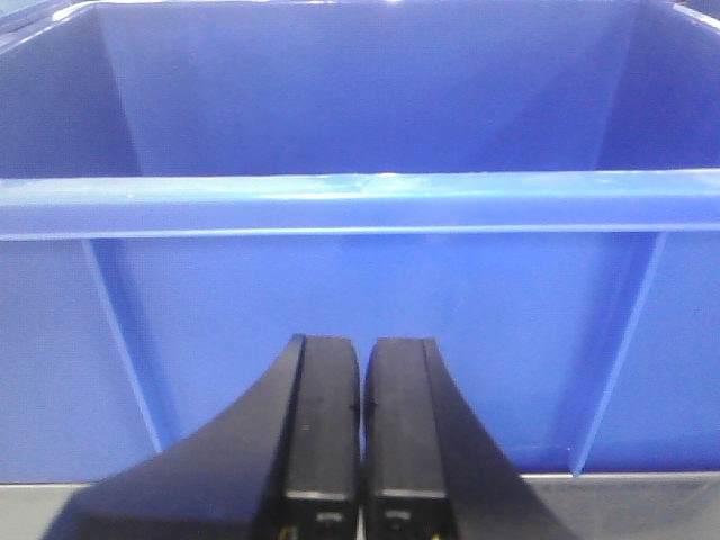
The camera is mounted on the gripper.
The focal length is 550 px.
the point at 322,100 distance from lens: 482 mm
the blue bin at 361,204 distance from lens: 181 mm
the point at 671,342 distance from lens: 229 mm
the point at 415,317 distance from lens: 221 mm
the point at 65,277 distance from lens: 207 mm
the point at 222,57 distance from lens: 464 mm
